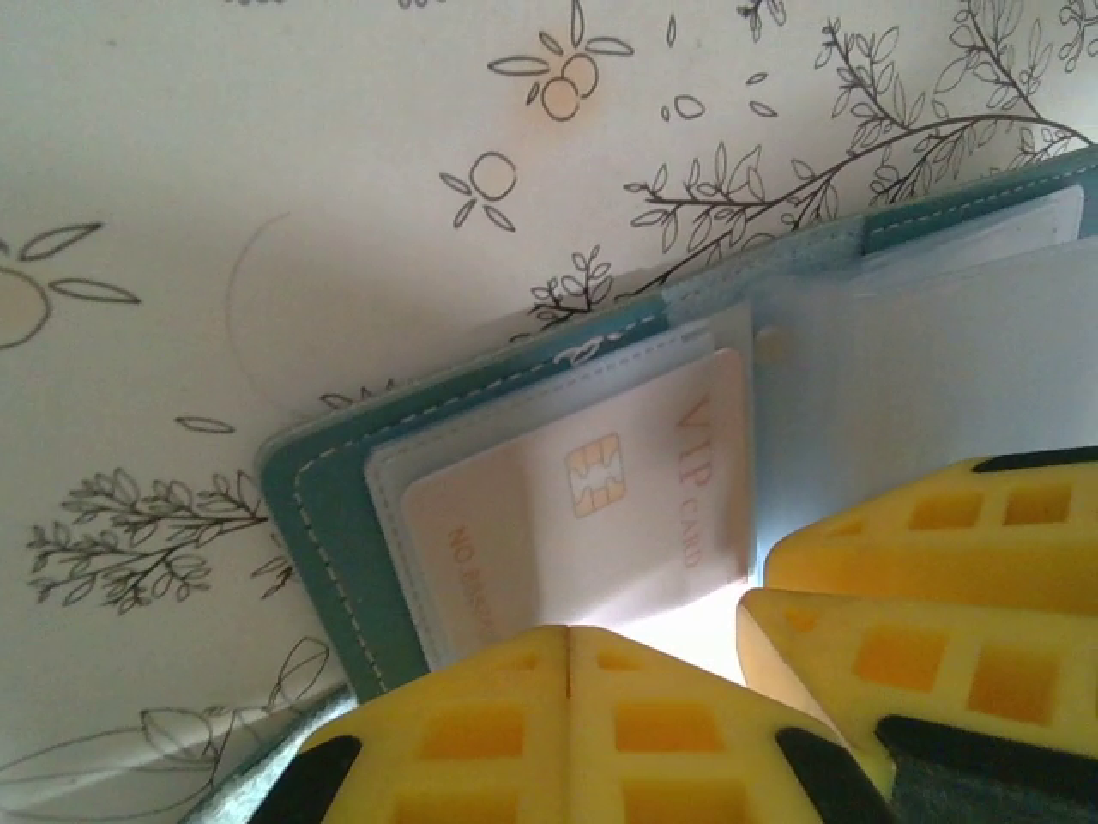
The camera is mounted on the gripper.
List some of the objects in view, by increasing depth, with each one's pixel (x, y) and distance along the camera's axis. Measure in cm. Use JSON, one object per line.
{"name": "teal card wallet", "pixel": [314, 484], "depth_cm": 7.9}
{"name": "white VIP card", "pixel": [390, 467], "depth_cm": 8.1}
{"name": "white VIP card", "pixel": [635, 503], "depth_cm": 10.1}

